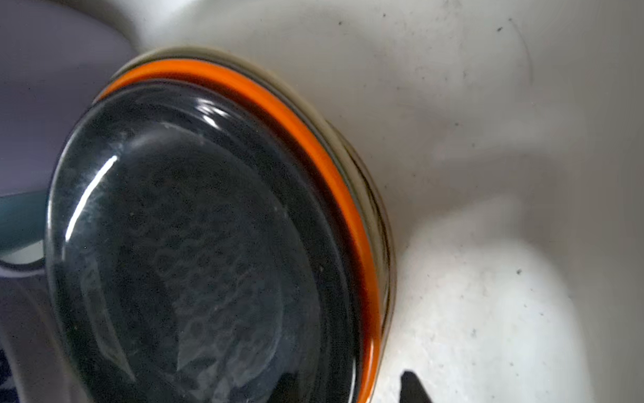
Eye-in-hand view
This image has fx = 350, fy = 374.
depth reading for the spot at pixel (x=400, y=45):
12.5 cm
distance from camera to the spot at pixel (x=299, y=97):
11.2 cm
true distance the spot at pixel (x=239, y=153) to the spot at pixel (x=299, y=97):
2.5 cm
front-most of the spot at pixel (x=239, y=153), the spot at pixel (x=35, y=291):
the spot at pixel (x=239, y=153)
